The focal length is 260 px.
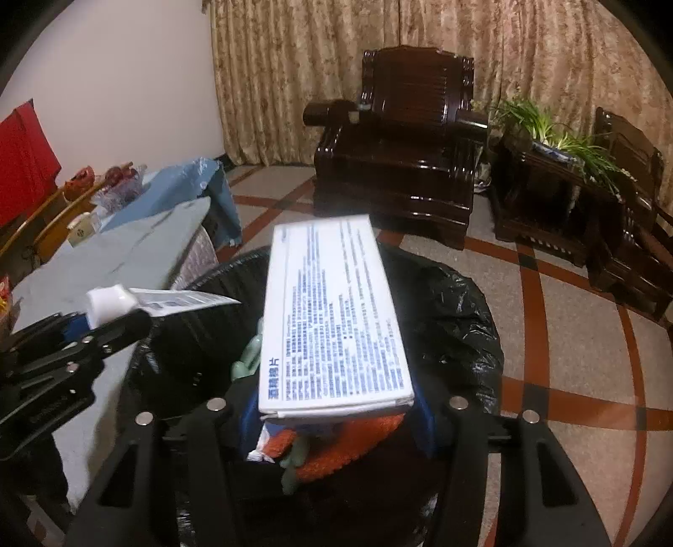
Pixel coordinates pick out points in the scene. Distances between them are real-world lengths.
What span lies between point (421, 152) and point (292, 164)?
4.576ft

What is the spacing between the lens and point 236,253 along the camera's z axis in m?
1.21

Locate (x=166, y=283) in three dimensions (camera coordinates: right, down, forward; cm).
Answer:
(-23.8, -0.5, 30.5)

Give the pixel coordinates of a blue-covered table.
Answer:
[168,185]

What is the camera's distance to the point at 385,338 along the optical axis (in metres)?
0.10

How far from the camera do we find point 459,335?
189mm

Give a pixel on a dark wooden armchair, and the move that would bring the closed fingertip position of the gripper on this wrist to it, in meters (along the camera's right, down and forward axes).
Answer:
(400, 139), offset (0.394, -0.959, 1.263)

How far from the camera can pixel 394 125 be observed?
4.439 feet

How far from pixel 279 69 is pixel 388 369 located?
2.39 m

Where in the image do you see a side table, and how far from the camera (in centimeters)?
(538, 184), 92.0 centimeters

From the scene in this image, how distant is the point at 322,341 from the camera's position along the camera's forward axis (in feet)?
0.32

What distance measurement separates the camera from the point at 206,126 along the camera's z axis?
1921mm

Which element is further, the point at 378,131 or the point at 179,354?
the point at 378,131

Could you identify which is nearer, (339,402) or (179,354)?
(339,402)

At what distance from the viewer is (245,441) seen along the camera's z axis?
6.8 cm

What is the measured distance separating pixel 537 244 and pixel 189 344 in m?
1.60

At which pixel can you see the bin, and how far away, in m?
[462, 303], 0.201 m

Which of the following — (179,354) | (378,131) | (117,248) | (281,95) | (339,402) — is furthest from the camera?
(281,95)

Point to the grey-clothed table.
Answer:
(125,261)

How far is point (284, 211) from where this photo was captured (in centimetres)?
148.0

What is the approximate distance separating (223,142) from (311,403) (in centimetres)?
287.7

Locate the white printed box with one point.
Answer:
(332, 319)

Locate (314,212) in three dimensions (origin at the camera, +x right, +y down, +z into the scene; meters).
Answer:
(-0.129, -0.430, 1.441)
